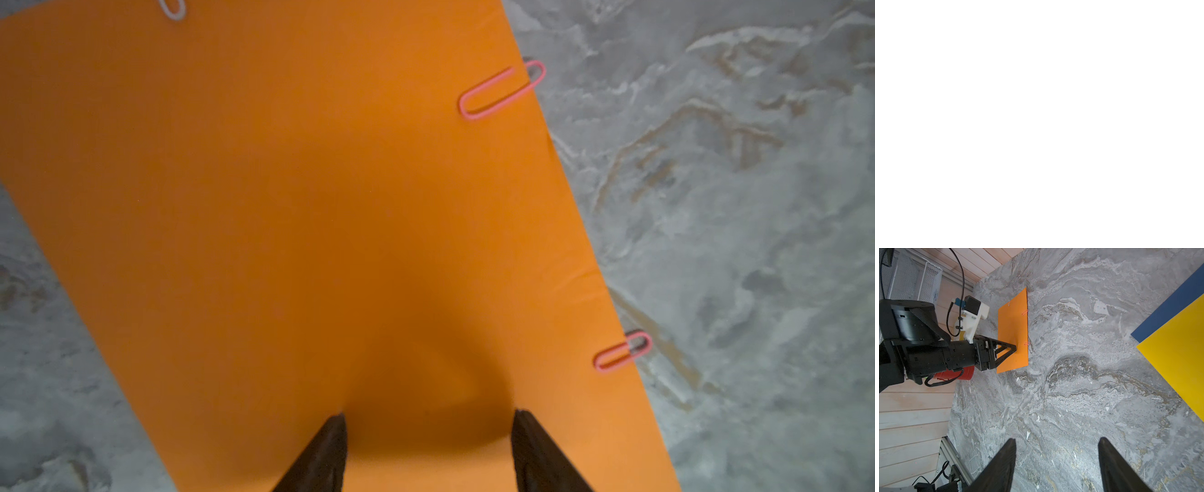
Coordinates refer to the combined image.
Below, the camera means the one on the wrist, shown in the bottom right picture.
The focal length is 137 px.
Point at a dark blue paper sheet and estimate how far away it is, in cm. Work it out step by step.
Position in the image: (1188, 293)
Edge pixels: (1187, 279), (1200, 295)
Apparent size = √((1200 − 1187)² + (295 − 279)²) = 21 px
Physical size ≈ 2.7 cm
Distance from the camera = focal length × physical size ÷ apparent size = 137 × 2.7 ÷ 21 = 17.6 cm
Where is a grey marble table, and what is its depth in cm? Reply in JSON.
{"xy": [1081, 395], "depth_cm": 25.2}
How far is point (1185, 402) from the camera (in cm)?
16.7
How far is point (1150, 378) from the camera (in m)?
0.191
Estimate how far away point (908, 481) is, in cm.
62.9
